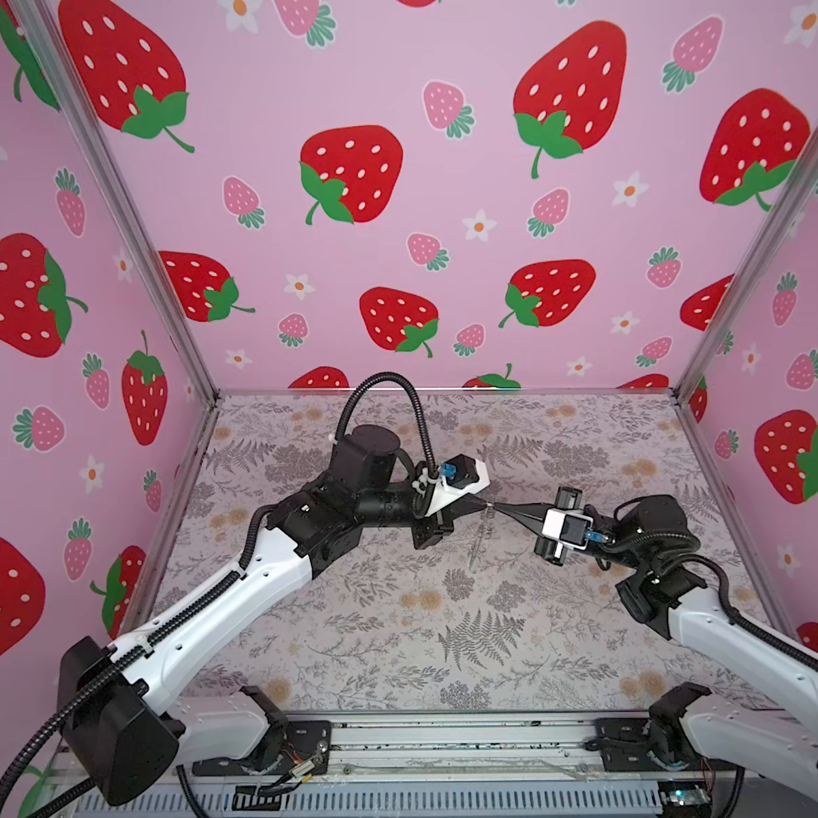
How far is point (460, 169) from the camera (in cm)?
87.9
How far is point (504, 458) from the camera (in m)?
1.118
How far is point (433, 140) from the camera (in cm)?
84.0
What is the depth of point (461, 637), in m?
0.867
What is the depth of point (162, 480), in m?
1.065
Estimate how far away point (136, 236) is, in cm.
92.6
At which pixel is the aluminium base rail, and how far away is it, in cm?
(407, 749), 76.7 cm
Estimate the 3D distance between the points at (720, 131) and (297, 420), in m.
0.988
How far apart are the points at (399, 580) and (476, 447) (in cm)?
36.2
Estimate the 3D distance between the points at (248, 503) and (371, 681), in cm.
44.3
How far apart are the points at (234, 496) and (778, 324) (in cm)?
113.6
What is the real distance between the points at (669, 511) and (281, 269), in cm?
85.0
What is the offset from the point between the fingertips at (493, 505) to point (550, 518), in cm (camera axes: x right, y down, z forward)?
5.1, 0.2, -10.2
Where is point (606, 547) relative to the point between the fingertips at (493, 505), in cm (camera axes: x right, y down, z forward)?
11.0, 3.1, -11.6
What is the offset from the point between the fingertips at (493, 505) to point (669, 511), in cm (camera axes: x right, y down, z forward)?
19.4, -0.5, -9.0
